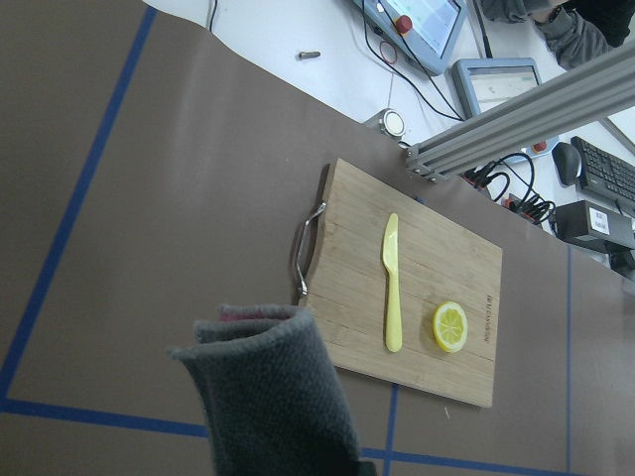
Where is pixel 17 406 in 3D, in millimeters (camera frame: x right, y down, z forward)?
(-230, 127, 351)

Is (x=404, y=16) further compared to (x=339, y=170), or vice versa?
(x=404, y=16)

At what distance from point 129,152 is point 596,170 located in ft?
3.790

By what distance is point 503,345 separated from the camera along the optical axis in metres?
0.696

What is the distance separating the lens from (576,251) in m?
0.876

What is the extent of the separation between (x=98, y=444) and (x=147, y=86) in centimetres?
33.1

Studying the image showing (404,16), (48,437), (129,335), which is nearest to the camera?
(48,437)

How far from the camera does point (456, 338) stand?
23.29 inches

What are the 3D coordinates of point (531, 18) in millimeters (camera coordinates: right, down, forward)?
(547, -571, 1179)

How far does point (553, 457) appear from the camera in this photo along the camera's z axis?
715 mm

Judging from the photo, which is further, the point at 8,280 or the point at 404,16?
the point at 404,16

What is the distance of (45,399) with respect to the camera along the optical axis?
36.2cm

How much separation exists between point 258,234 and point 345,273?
0.112 m

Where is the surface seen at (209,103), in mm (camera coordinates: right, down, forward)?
(-116, -147, 495)

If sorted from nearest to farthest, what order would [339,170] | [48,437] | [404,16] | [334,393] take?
[334,393] → [48,437] → [339,170] → [404,16]

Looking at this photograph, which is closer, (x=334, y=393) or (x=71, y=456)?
(x=334, y=393)

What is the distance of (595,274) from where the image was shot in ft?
2.963

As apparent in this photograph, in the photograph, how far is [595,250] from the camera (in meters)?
1.092

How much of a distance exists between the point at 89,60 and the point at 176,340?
27.5 cm

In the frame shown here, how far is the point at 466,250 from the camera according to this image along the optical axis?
0.668m

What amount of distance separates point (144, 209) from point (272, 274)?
0.478 ft

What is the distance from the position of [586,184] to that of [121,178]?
109.7cm

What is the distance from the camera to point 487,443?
63.7cm
